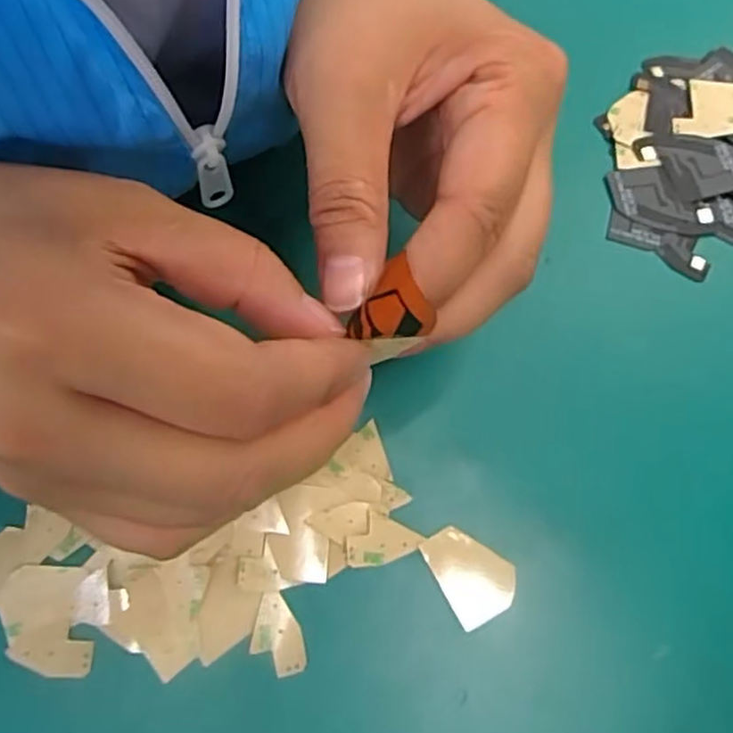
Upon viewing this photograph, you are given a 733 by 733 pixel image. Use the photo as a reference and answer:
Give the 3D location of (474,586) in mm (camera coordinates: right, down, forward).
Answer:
(32, 67, 235)

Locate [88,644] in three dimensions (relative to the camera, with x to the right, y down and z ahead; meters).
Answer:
(-0.088, 0.084, 0.220)

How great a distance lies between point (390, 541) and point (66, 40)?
17.5cm

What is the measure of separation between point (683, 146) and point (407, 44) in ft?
0.535

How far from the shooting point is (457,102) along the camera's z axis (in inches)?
7.19

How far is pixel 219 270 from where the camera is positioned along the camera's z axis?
16.7 centimetres

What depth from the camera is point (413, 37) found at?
180 mm

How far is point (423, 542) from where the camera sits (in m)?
0.240

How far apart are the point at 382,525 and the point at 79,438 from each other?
124 millimetres

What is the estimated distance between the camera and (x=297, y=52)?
180 mm

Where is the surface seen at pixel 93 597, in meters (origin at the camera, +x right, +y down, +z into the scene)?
(-0.087, 0.071, 0.222)

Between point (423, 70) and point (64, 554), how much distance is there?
7.24 inches

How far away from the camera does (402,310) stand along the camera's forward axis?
0.542 ft

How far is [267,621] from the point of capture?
0.749 feet

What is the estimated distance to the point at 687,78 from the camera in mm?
310

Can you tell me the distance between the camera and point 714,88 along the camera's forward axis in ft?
0.995
